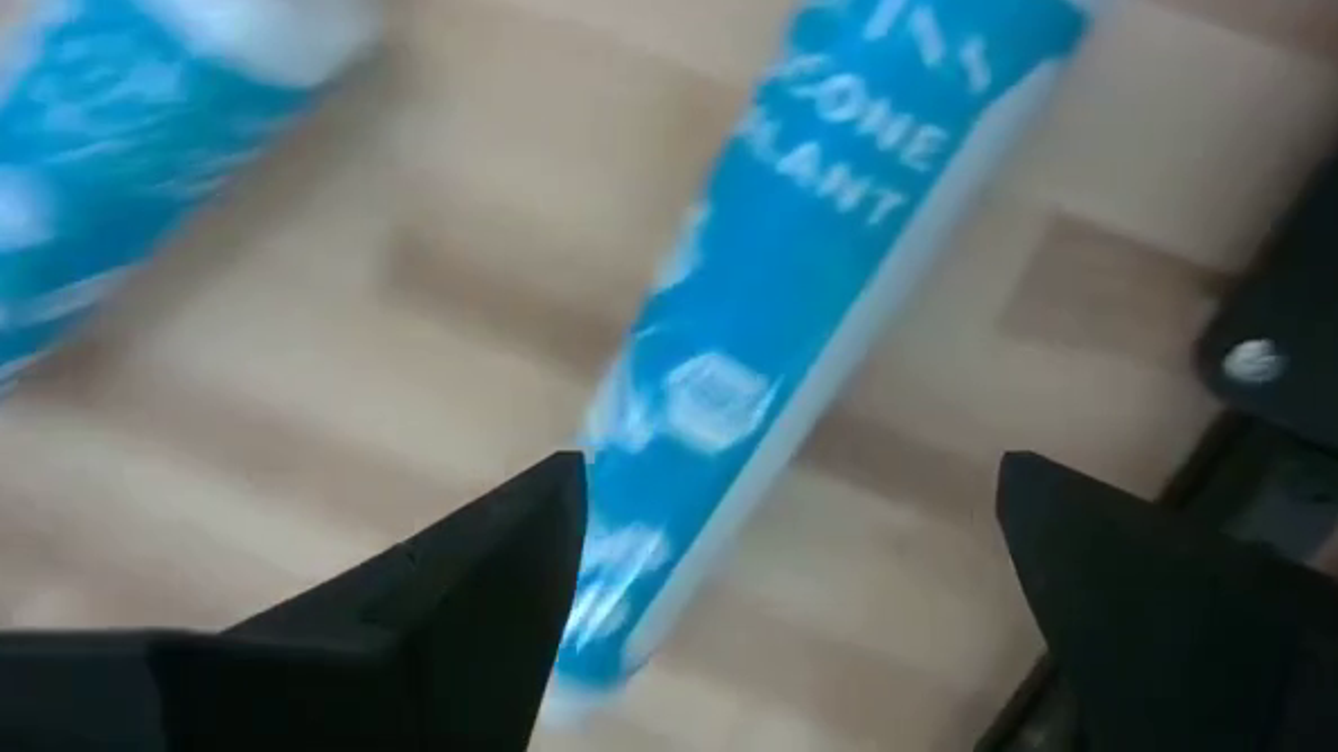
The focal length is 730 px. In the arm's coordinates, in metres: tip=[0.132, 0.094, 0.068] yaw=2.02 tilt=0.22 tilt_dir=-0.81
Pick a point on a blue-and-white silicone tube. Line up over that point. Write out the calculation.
Blue-and-white silicone tube: pixel (938, 28)
Spot straight below the gripper: (818, 366)
Gap right in the image ~ 0.016 m
Gap up in the image ~ 0.061 m
Image right, in the arm's axes = (cos(yaw), sin(yaw)) = (cos(2.02), sin(2.02)) = (-0.434, 0.901)
Image up, in the arm's axes = (-sin(yaw), cos(yaw)) = (-0.901, -0.434)
Move = gap right * image right + gap up * image up = 0.016 * (-0.434, 0.901) + 0.061 * (-0.901, -0.434) = (-0.062, -0.012) m
Goal = tip + move = (0.132, 0.094) + (-0.062, -0.012) = (0.070, 0.082) m
Distance to move = sqrt((-0.062)**2 + (-0.012)**2) = 0.063 m
Already lined up (within 0.02 m)? 0.063 >= 0.02, so no
